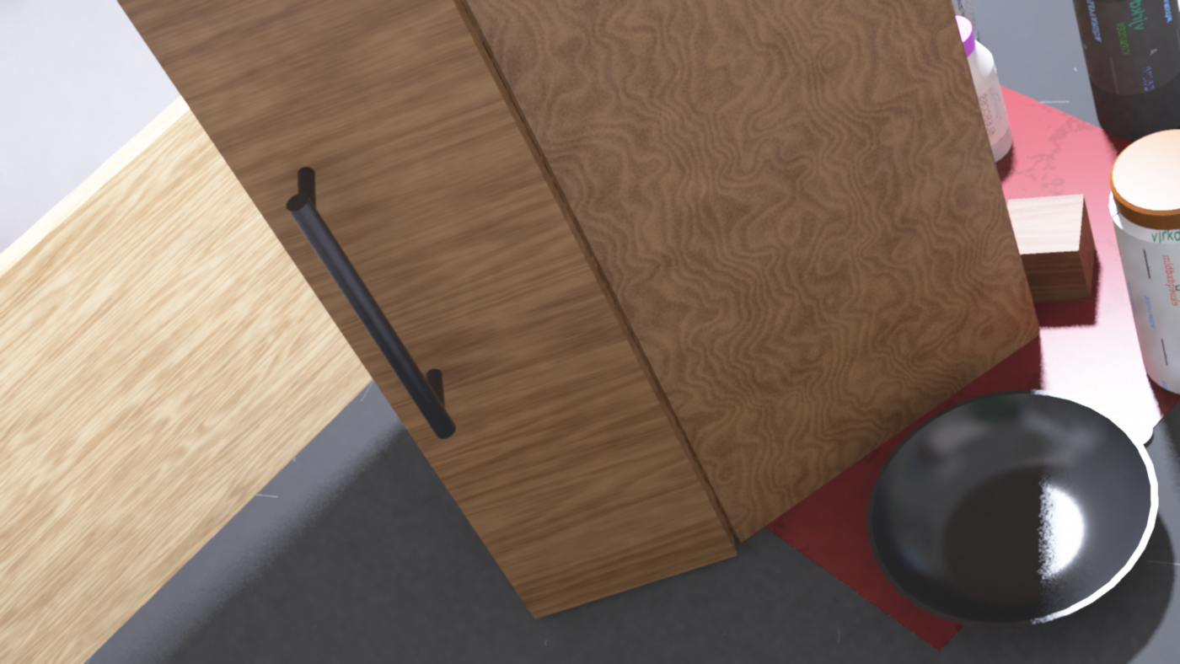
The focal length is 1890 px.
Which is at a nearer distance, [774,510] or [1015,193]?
[774,510]

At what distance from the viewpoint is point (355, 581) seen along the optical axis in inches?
46.46

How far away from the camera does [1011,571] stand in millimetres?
1017

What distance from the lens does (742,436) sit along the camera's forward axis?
1045mm

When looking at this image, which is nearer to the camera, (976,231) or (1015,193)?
(976,231)

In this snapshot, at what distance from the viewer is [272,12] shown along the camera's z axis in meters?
0.786

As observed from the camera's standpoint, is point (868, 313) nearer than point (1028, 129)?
Yes

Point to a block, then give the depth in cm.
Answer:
(1054, 246), 110.0 cm

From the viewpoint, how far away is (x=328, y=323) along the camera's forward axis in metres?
1.530

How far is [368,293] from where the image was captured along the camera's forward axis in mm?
864

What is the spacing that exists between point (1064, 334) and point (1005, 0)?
12.30 inches

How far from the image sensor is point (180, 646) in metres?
1.195

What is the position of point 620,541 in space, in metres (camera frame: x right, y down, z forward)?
(0.017, 0.118, 1.065)

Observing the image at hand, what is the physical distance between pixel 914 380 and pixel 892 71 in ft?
0.710

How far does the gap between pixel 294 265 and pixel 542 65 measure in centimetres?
67.8

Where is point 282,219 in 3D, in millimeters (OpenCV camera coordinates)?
(-141, -52, 867)

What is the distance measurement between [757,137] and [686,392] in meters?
0.152

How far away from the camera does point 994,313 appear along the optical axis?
1.089m
